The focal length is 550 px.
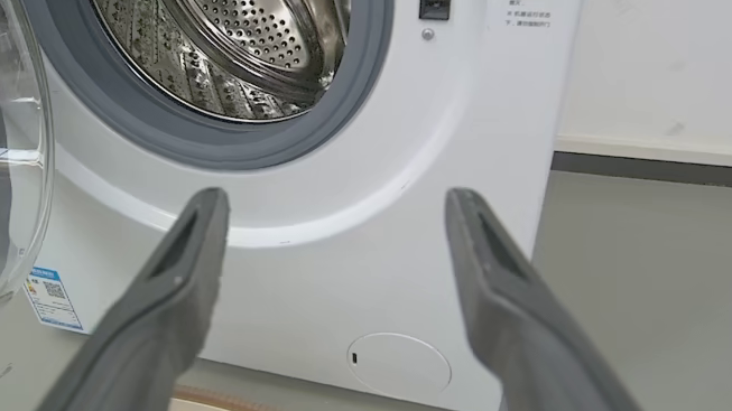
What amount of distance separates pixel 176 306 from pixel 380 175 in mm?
418

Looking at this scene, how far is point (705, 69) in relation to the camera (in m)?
0.941

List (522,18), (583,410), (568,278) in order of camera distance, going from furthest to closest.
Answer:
1. (568,278)
2. (522,18)
3. (583,410)

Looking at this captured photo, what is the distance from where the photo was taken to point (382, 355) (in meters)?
0.619

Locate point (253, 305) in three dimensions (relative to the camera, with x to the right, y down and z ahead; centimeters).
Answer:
(-12.7, 11.0, 61.5)

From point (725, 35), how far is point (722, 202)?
0.298 metres

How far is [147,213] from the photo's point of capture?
57.8cm

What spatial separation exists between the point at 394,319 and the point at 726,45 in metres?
0.749

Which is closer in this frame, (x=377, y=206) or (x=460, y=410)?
(x=377, y=206)

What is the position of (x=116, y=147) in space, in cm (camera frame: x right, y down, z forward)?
(-25.8, -6.0, 54.8)

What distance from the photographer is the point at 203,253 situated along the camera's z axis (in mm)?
93

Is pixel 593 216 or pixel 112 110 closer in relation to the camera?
pixel 112 110

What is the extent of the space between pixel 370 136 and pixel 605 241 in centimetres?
61.3

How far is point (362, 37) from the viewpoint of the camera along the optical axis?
42.4 centimetres

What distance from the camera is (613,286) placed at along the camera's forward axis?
85.8cm

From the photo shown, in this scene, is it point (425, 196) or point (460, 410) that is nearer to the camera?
point (425, 196)

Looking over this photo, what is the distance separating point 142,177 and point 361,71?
27.0 cm

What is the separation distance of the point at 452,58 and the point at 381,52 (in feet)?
0.184

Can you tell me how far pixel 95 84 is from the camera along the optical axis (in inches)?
20.36

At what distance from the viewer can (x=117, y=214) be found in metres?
0.577

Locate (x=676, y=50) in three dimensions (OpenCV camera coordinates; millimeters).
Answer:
(511, -257, 932)

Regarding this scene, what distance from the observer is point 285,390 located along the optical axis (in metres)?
0.704

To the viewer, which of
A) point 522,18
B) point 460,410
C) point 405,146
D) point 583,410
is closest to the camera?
point 583,410
